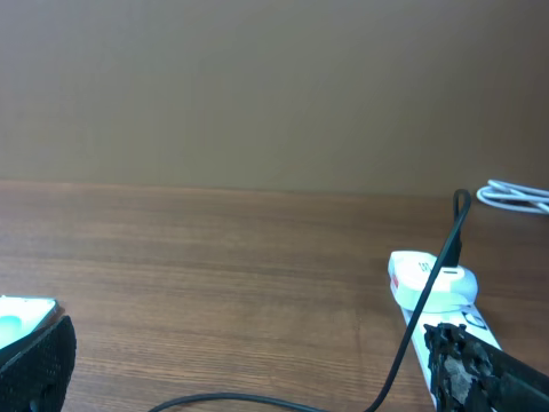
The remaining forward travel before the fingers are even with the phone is 199 millimetres.
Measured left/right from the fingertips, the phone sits 227 millimetres left.
